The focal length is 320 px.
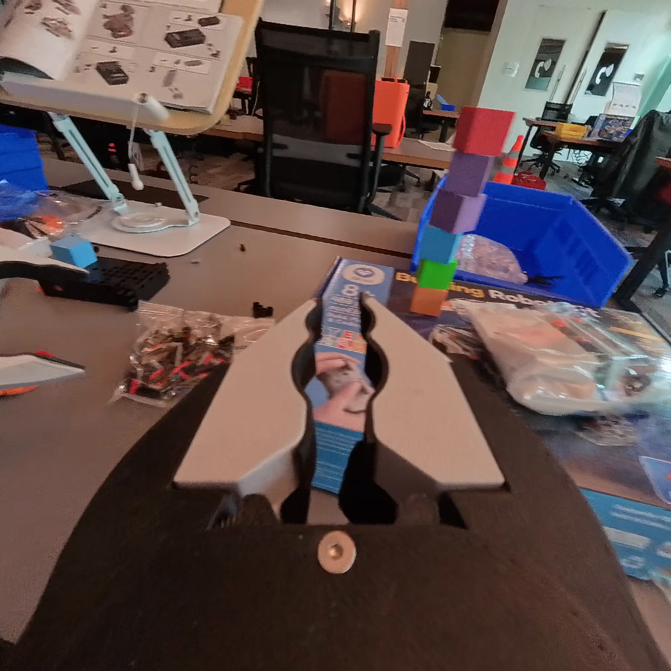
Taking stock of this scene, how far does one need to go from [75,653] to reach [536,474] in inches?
3.06

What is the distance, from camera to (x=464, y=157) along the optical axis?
20.5 centimetres

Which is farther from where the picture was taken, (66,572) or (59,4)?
(59,4)

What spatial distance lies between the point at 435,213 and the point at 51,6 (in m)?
0.508

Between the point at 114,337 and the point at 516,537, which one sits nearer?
the point at 516,537

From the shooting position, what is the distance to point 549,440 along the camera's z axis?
0.187 metres

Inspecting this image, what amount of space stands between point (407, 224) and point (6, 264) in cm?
58.7

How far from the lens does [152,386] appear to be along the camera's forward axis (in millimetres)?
258

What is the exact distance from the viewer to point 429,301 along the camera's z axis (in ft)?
0.892

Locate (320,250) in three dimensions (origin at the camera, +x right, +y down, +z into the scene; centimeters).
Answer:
(-2.3, -13.6, 50.5)

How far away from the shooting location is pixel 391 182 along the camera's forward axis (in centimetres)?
216.2

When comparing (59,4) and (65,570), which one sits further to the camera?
(59,4)

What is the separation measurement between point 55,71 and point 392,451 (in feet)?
1.822

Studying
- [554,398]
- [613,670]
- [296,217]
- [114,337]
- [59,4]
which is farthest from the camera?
[296,217]

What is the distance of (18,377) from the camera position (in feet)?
0.590

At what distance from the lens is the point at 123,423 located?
0.785 ft

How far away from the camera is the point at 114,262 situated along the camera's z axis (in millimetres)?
370

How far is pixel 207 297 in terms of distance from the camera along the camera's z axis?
37.4 centimetres

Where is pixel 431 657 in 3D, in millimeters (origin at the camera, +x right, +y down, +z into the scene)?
(12, 40, 40)

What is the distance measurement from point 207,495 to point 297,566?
2.3cm

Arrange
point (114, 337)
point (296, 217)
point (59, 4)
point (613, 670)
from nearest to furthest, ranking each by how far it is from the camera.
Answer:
point (613, 670), point (114, 337), point (59, 4), point (296, 217)

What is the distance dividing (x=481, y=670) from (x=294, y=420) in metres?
0.050

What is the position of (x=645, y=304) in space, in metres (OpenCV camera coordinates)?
(1.943, -0.201, 1.970)
